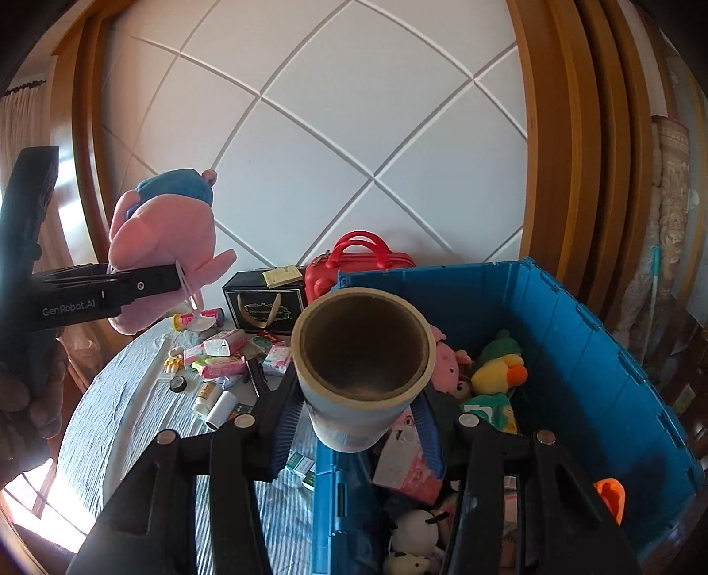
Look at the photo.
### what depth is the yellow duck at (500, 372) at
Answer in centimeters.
42.6 cm

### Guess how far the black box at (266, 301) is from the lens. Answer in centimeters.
78.0 cm

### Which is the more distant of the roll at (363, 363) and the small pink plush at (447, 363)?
the small pink plush

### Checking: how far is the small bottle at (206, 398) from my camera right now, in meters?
0.570 m

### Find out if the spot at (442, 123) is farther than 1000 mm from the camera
no

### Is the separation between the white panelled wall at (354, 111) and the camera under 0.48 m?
no

